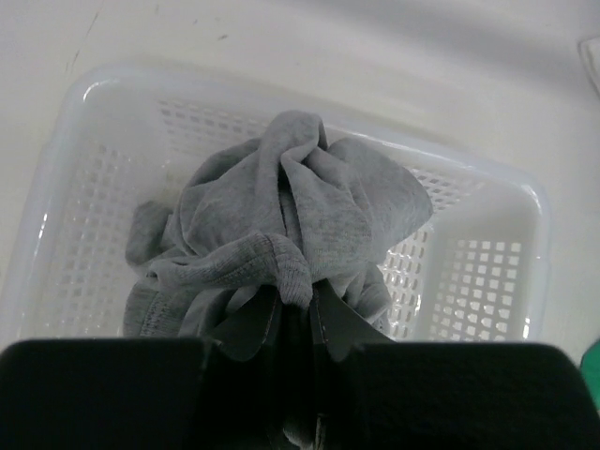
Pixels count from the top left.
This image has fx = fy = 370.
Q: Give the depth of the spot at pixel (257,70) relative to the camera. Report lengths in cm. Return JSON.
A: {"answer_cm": 35}
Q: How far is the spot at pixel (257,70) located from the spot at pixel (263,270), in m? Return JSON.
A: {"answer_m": 0.29}
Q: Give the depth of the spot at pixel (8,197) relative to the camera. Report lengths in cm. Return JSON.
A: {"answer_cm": 31}
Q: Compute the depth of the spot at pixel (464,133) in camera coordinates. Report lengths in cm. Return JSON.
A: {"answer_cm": 38}
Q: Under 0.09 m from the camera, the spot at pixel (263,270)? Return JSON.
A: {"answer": false}
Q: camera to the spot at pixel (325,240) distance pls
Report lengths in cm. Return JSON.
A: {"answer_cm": 13}
